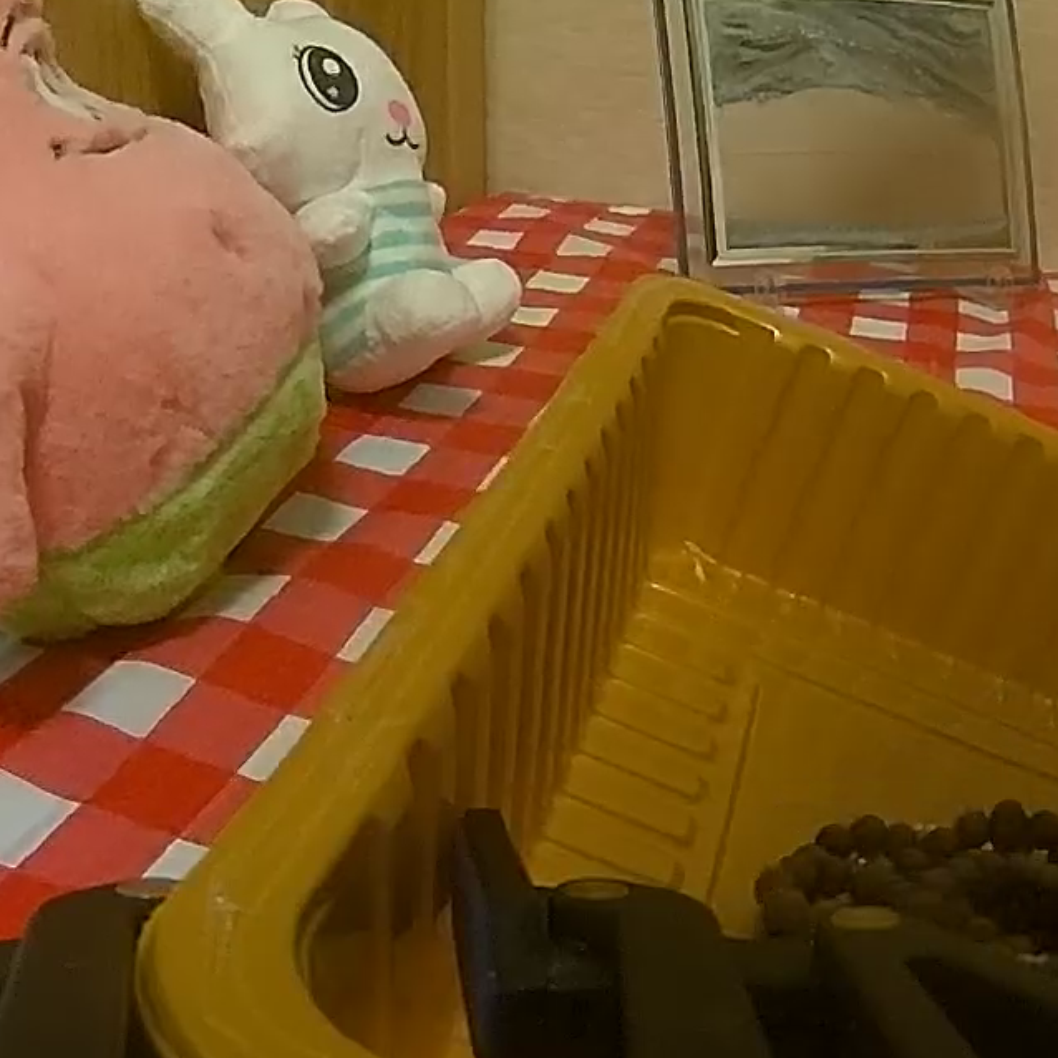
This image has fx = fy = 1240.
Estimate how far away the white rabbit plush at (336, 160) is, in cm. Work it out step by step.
True size: about 16.0 cm
Edge pixels: (260, 8), (438, 362)
Size in pixels = sqrt((438 - 260)^2 + (362 - 8)^2) = 396 px
Distance = focal length * true size / size in pixels = 1240 * 16.0 / 396 = 50.1 cm
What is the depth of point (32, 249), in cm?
29.5
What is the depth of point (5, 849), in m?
0.278
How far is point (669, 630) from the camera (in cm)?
29.8
